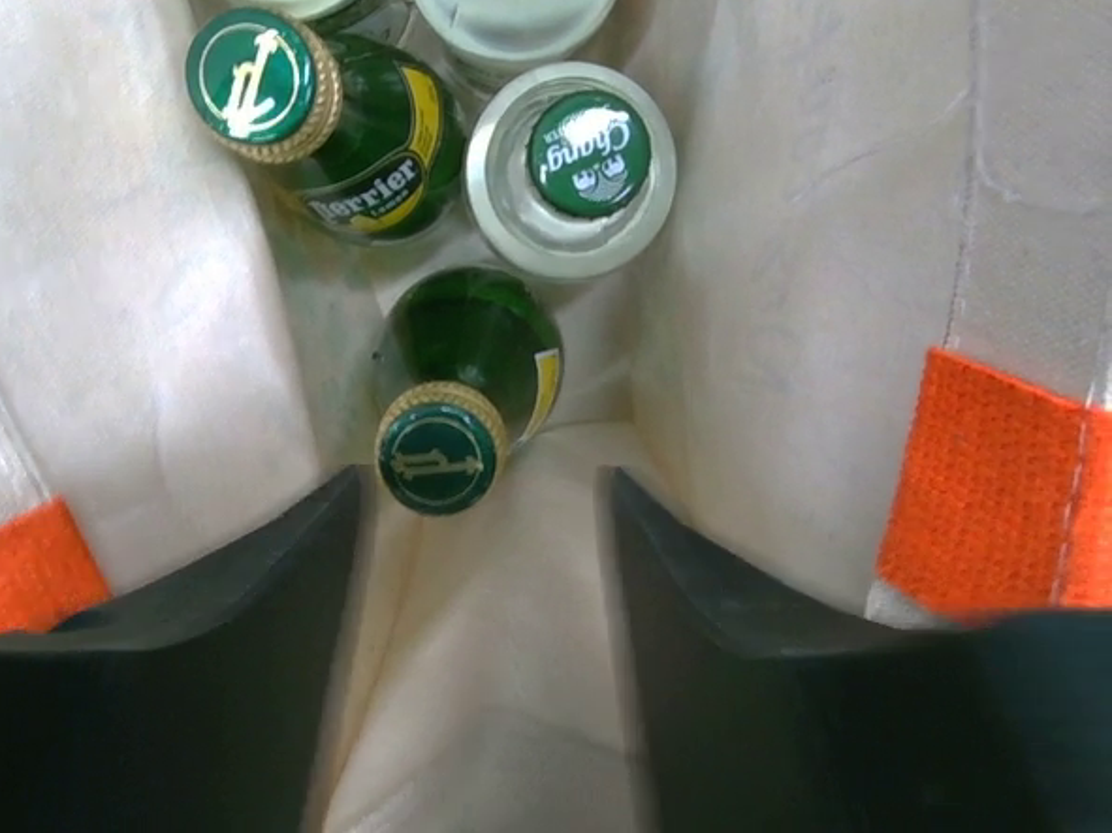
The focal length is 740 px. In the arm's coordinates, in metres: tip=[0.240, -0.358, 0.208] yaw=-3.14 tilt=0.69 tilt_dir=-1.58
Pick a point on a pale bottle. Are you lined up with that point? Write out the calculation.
Pale bottle: at (516, 0)
Where the gripper would land if lowered vertically: (484, 475)
Gap right in the image ≈ 0.008 m
Gap up in the image ≈ 0.114 m
Image right, in the arm's axes = (cos(yaw), sin(yaw)) = (cos(-3.14), sin(-3.14)) = (-1.000, -0.002)
Image up, in the arm's axes = (-sin(yaw), cos(yaw)) = (0.002, -1.000)
Move = gap right · image right + gap up · image up = 0.008 · (-1.000, -0.002) + 0.114 · (0.002, -1.000) = (-0.008, -0.114) m
Target = tip + move = (0.240, -0.358) + (-0.008, -0.114) = (0.232, -0.472) m
Length of the move = √((-0.008)² + (-0.114)²) = 0.114 m
Lined up (within 0.02 m)? 0.114 ≥ 0.02, so no
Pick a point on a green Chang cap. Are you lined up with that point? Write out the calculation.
Green Chang cap: at (591, 145)
Where the gripper would land if lowered vertically: (484, 475)
Gap right in the image ≈ 0.023 m
Gap up in the image ≈ 0.069 m
Image right, in the arm's axes = (cos(yaw), sin(yaw)) = (cos(-3.14), sin(-3.14)) = (-1.000, -0.002)
Image up, in the arm's axes = (-sin(yaw), cos(yaw)) = (0.002, -1.000)
Move = gap right · image right + gap up · image up = 0.023 · (-1.000, -0.002) + 0.069 · (0.002, -1.000) = (-0.023, -0.069) m
Target = tip + move = (0.240, -0.358) + (-0.023, -0.069) = (0.217, -0.427) m
Length of the move = √((-0.023)² + (-0.069)²) = 0.073 m
Lined up (within 0.02 m)? 0.073 ≥ 0.02, so no
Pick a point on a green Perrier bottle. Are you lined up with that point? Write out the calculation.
Green Perrier bottle: at (335, 155)
Where the gripper would land if lowered vertically: (484, 475)
Gap right in the image ≈ -0.037 m
Gap up in the image ≈ 0.070 m
Image right, in the arm's axes = (cos(yaw), sin(yaw)) = (cos(-3.14), sin(-3.14)) = (-1.000, -0.002)
Image up, in the arm's axes = (-sin(yaw), cos(yaw)) = (0.002, -1.000)
Move = gap right · image right + gap up · image up = -0.037 · (-1.000, -0.002) + 0.070 · (0.002, -1.000) = (0.037, -0.070) m
Target = tip + move = (0.240, -0.358) + (0.037, -0.070) = (0.277, -0.428) m
Length of the move = √(0.037² + (-0.070)²) = 0.079 m
Lined up (within 0.02 m)? 0.079 ≥ 0.02, so no
